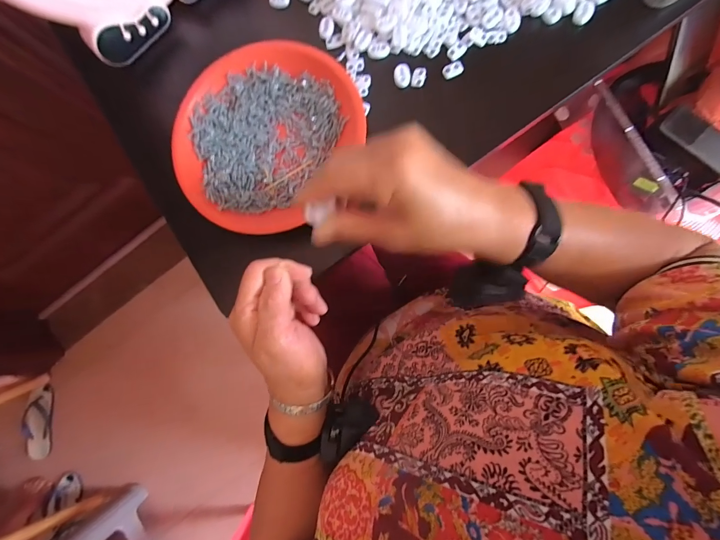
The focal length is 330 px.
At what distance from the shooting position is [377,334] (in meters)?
0.417

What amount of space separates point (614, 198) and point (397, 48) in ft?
1.515

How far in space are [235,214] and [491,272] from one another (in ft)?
0.805

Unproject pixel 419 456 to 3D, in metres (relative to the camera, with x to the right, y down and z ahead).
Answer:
(0.040, 0.125, 0.223)

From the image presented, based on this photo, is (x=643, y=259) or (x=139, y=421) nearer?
(x=643, y=259)

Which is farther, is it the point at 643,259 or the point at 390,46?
the point at 390,46

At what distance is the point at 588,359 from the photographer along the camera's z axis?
212mm

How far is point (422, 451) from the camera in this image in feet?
0.736

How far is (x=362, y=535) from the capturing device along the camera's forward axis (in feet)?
0.684

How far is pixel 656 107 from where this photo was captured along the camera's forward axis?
22.45 inches

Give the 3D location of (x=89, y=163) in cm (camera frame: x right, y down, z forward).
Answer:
(-84.0, -33.2, 103.7)

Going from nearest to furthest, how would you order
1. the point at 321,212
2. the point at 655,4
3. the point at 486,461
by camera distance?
the point at 486,461
the point at 321,212
the point at 655,4

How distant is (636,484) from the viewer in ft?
0.519

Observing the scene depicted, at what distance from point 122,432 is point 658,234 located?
57.19 inches

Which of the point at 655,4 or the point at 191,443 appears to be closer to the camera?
the point at 655,4

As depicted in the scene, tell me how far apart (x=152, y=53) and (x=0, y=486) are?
1.564m

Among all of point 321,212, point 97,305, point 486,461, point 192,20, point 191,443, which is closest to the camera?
point 486,461

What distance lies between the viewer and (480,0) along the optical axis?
338 mm

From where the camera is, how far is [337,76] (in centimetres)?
33.1

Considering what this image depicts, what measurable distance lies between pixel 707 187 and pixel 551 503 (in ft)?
2.131

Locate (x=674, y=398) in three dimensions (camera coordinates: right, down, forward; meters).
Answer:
(0.168, 0.069, 0.178)

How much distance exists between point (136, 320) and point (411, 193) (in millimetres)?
1223

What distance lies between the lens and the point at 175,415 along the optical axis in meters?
1.102
